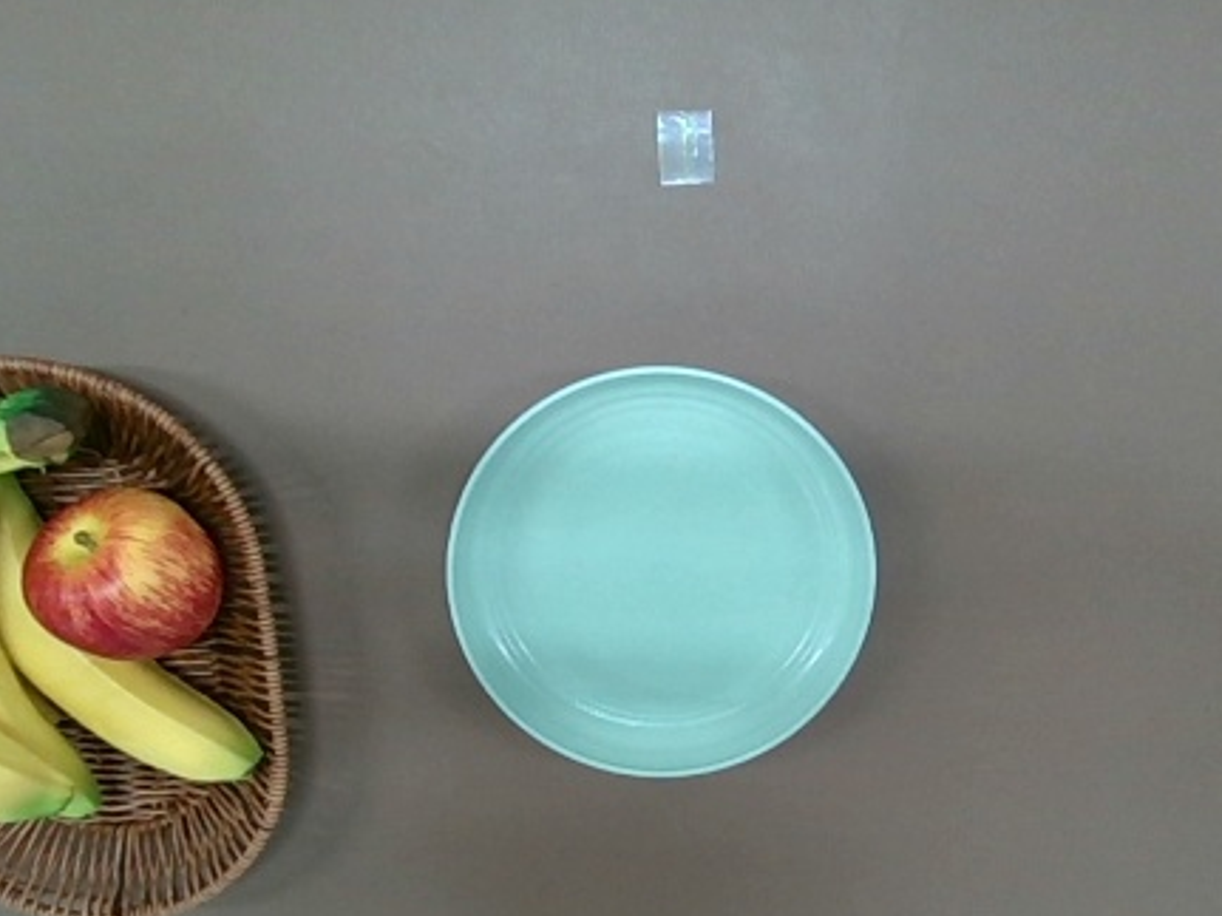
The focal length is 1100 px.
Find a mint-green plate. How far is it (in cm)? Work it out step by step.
Location: (664, 545)
Edges: (449, 571), (874, 571)
Size in the image = 874 - 449 = 425 px
Actual size ≈ 19.7 cm
Depth = focal length · actual size / size in the image = 1100 · 19.7 / 425 = 51.0 cm
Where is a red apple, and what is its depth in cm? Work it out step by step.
Location: (123, 568)
Edges: (123, 489), (123, 656)
Size in the image = 656 - 489 = 167 px
Actual size ≈ 7.2 cm
Depth = focal length · actual size / size in the image = 1100 · 7.2 / 167 = 47.4 cm
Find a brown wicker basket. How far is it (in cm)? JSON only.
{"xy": [165, 843], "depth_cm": 55.9}
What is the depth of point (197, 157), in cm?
47.5
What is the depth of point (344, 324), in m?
0.50
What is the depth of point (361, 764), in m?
0.56
